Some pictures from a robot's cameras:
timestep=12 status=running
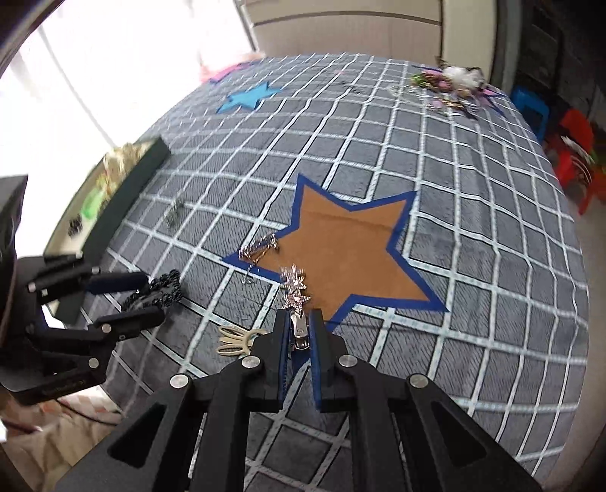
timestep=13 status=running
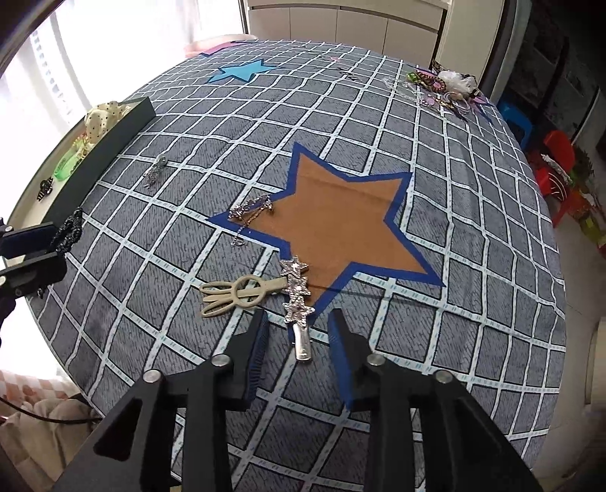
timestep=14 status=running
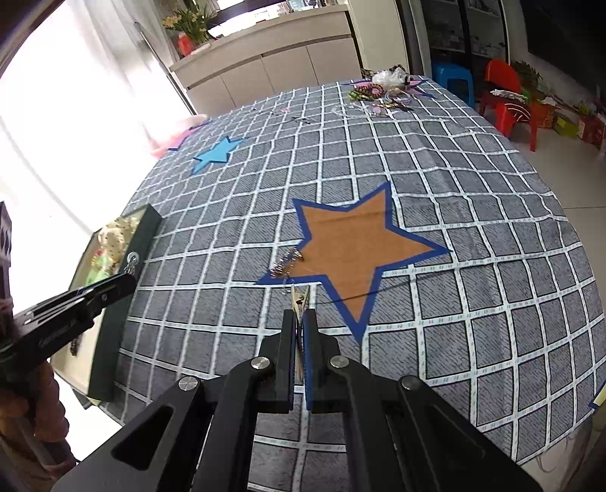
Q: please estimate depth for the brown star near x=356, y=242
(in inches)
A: roughly 8 inches
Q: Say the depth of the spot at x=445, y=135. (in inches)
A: roughly 10 inches
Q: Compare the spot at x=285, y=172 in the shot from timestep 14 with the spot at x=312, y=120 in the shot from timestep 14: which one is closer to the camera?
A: the spot at x=285, y=172 in the shot from timestep 14
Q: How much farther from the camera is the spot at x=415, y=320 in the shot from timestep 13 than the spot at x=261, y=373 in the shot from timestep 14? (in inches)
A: 2 inches
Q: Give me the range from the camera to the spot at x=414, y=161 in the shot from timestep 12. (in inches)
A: roughly 8 inches
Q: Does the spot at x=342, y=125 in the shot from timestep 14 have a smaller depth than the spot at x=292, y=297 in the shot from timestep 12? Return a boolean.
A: false
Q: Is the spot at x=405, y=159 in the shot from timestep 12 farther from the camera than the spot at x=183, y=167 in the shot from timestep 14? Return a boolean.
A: false
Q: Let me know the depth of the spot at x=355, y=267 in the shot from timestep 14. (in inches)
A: roughly 7 inches
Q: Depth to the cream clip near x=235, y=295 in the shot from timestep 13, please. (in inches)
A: roughly 5 inches
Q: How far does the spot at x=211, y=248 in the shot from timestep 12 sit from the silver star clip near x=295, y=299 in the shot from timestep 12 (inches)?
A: roughly 3 inches
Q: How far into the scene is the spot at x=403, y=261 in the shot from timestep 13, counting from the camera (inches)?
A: roughly 6 inches
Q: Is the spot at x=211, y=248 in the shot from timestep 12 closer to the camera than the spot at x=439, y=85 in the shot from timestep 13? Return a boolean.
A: true
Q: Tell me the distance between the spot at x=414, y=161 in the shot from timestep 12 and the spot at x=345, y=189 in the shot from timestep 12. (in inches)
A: roughly 3 inches
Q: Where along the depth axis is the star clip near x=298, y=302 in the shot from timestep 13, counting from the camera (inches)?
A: roughly 5 inches
